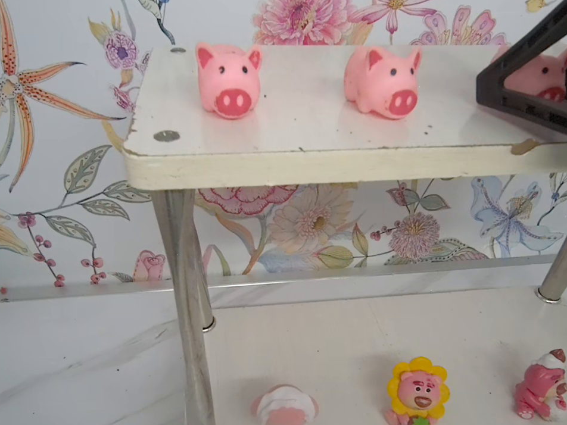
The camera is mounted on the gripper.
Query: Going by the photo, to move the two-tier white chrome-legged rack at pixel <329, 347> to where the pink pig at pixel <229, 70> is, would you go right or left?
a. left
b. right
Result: a. left
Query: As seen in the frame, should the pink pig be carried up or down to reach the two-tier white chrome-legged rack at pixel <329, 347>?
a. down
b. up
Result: a. down
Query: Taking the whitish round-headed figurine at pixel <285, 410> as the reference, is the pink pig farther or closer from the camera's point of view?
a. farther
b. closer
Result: b. closer
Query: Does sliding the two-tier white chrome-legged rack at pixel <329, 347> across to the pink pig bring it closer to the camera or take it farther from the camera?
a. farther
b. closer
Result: b. closer
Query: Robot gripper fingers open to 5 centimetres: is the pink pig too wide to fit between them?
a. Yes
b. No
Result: b. No
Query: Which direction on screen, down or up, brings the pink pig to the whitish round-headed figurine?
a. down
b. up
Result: a. down
